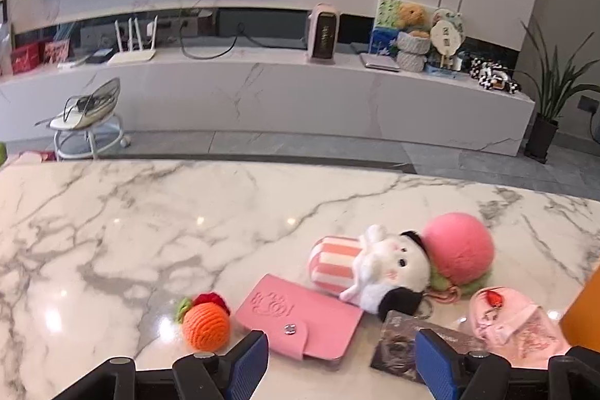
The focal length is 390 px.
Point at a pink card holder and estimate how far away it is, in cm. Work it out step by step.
Position in the image: (303, 321)
Endpoints: (243, 301), (349, 341)
Size in pixels = sqrt((349 - 243)^2 + (341 - 301)^2) = 113 px
Real size: about 10.1 cm
Distance from the camera = focal length * real size / size in pixels = 390 * 10.1 / 113 = 34.9 cm
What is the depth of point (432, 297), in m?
0.404
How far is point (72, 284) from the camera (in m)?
0.336
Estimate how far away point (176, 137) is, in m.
1.403
